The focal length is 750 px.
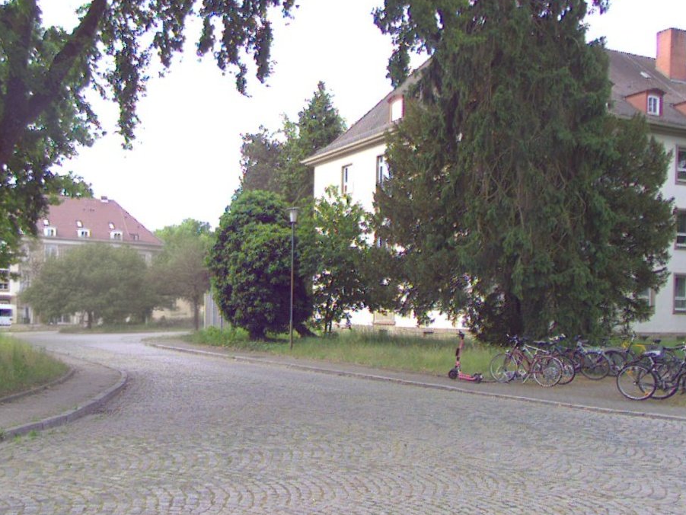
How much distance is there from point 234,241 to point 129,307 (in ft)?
115

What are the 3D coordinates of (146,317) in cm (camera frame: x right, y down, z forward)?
(-1767, 513, 6577)

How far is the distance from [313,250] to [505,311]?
316 inches

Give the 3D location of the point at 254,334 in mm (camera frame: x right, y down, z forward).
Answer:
(-4058, 3380, 33975)

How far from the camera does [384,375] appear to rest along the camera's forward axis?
1992 centimetres

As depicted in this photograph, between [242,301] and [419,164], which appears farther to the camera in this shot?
[242,301]

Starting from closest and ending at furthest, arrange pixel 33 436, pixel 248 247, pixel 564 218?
pixel 33 436 → pixel 564 218 → pixel 248 247

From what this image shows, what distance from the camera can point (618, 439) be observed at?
31.7 ft

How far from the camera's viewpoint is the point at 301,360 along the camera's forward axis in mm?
23747

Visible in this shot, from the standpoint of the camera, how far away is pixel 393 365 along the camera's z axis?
74.0ft

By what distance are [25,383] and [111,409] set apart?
2.58 metres

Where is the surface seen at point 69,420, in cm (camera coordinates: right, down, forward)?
(-390, 224, 1016)

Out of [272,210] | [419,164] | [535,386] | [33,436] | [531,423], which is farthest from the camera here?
[272,210]

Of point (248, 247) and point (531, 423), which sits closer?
point (531, 423)

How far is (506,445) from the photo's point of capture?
903 centimetres

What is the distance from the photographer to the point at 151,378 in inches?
650

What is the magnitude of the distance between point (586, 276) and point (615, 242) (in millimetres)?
4600

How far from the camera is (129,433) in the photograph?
29.5 ft

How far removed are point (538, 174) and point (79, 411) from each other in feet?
68.4

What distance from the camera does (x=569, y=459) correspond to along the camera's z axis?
323 inches

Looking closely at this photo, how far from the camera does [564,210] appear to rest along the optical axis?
27.2 metres

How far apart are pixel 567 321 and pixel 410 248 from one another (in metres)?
5.92
